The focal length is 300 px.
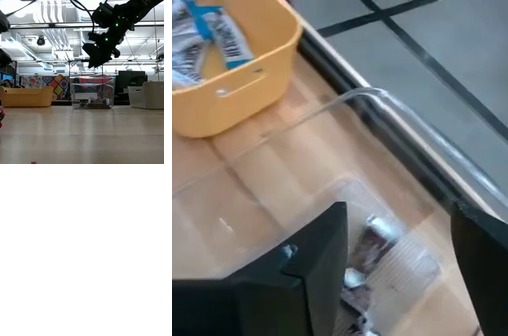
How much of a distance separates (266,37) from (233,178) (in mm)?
153

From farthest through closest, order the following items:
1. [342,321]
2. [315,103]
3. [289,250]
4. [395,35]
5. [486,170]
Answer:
[395,35] > [486,170] > [315,103] > [342,321] > [289,250]

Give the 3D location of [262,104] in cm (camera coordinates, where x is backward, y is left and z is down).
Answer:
(-30.2, 7.2, -6.0)

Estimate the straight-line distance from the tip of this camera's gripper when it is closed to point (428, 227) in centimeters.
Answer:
18.3

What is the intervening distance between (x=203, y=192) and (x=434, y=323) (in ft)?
0.723

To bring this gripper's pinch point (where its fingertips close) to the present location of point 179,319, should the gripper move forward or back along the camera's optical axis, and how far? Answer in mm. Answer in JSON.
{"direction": "back", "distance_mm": 68}

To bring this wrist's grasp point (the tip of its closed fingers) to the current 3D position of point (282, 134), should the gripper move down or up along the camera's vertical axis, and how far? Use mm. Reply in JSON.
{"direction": "up", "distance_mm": 50}

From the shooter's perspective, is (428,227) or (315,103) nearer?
(428,227)

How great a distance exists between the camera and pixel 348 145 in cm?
31.1

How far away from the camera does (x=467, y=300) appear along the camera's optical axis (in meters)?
0.248

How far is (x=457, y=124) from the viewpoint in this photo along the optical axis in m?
1.402

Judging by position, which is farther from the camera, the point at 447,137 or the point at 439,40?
the point at 439,40

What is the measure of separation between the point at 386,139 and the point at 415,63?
4.606 feet

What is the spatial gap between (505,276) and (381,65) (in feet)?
5.116

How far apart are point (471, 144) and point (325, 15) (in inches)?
40.96

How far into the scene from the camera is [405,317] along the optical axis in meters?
0.238

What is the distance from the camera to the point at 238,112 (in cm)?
28.6

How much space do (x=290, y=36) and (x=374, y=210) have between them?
0.581ft

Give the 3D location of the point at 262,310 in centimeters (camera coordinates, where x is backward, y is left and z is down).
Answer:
(-4.3, 1.1, 2.0)

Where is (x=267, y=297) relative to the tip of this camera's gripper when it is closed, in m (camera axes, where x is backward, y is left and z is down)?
(0.062, 0.035, 0.001)

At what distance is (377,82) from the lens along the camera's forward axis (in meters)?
1.460

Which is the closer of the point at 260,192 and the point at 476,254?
the point at 476,254

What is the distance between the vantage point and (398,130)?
309mm

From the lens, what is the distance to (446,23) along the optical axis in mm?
1780

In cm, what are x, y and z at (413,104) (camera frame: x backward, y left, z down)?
(-142.3, -35.1, -30.6)

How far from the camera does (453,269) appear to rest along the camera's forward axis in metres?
0.260

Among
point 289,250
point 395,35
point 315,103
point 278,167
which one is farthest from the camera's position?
point 395,35
